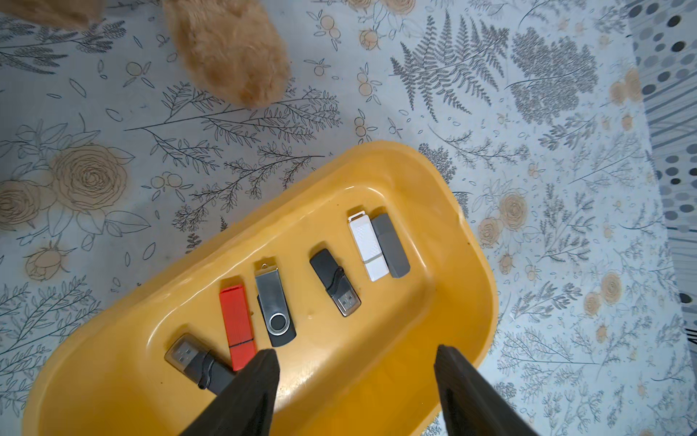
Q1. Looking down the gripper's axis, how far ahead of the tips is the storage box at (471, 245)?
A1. Roughly 0.085 meters

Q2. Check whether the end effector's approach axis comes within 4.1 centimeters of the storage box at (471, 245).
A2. No

